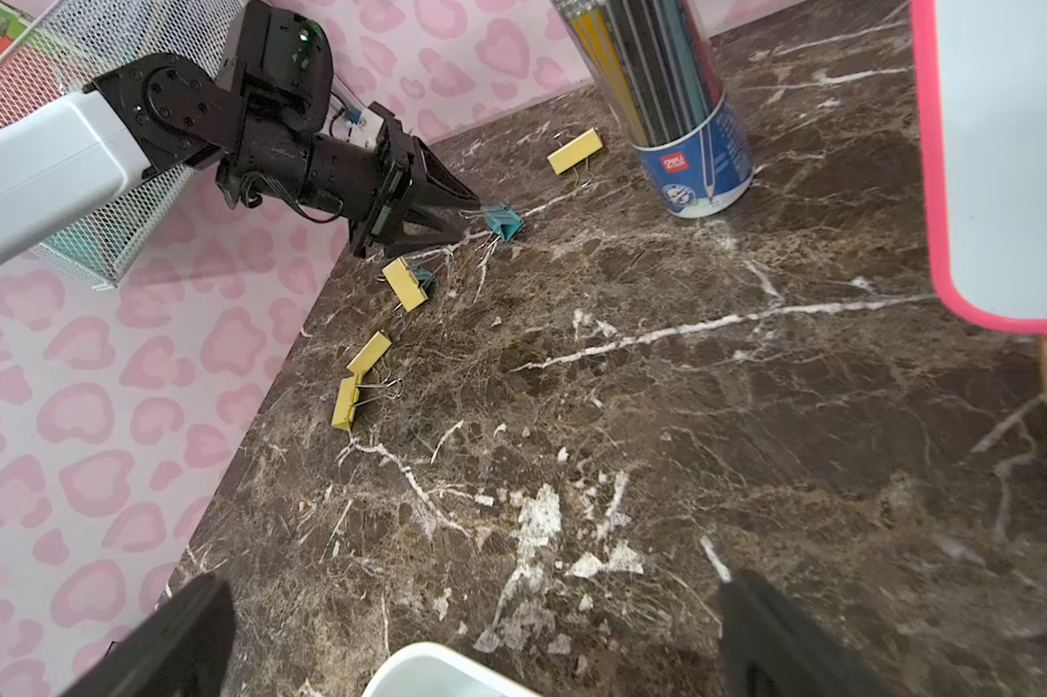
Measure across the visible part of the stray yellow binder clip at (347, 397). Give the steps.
Actual size ≈ 5.3 cm
Opposite edges: (340, 428), (353, 374)
Size in the image = √((353 - 340)² + (428 - 374)²) = 56 px
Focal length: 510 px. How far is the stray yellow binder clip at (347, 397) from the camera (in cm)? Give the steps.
Distance = focal length · actual size / size in the image = 510 · 5.3 / 56 = 48.3 cm
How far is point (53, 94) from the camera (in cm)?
48.6
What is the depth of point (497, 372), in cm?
43.2
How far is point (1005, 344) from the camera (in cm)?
23.4
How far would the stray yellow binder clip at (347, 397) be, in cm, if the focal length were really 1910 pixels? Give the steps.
Distance = focal length · actual size / size in the image = 1910 · 5.3 / 56 = 180.8 cm
